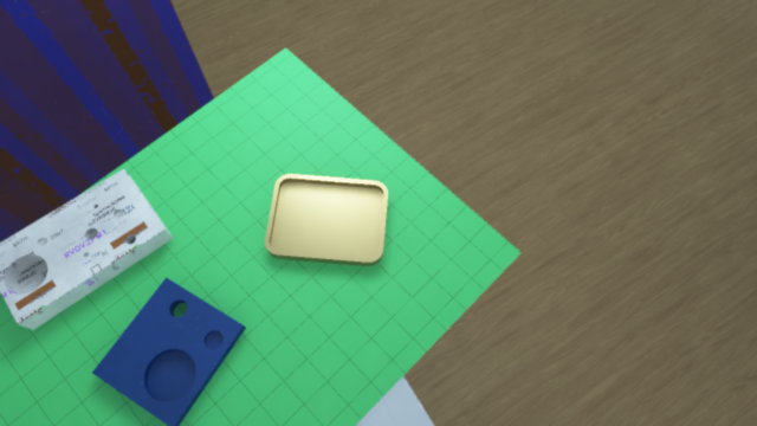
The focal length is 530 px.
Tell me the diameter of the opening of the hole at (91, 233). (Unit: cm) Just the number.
1.3
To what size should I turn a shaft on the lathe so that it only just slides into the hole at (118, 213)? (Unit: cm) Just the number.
1.0
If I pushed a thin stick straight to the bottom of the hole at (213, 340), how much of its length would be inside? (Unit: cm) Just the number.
0.5
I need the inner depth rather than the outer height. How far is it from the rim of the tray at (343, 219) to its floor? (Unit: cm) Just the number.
0.9
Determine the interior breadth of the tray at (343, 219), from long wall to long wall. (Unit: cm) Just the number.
8.4
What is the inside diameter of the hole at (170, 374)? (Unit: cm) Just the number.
4.7
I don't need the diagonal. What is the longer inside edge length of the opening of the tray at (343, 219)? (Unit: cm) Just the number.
11.3
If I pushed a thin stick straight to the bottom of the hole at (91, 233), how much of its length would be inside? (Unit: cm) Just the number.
0.8
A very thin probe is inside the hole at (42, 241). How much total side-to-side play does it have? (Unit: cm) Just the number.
1.0
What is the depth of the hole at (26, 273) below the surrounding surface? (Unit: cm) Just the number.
2.0
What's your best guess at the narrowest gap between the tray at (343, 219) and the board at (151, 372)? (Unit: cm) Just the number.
7.4
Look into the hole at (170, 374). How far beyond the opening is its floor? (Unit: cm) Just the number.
0.9
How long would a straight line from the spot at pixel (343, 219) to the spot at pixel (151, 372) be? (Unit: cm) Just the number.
23.6
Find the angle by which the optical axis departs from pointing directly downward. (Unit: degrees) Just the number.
24
